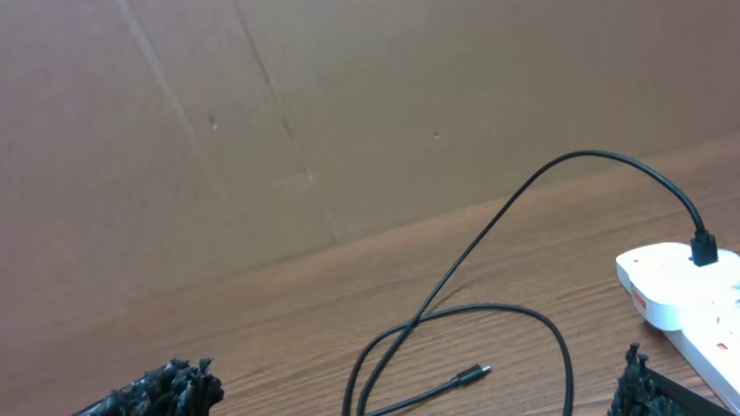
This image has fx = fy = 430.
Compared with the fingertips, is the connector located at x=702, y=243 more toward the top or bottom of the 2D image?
The connector located at x=702, y=243 is nearer the top of the 2D image than the fingertips.
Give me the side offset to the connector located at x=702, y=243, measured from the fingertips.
Roughly 18.9 cm to the right for the connector located at x=702, y=243.
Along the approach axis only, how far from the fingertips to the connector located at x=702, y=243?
Approx. 17.6 cm.
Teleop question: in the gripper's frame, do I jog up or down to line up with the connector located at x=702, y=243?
In the gripper frame, pointing straight at the connector located at x=702, y=243 requires the gripper to move down.
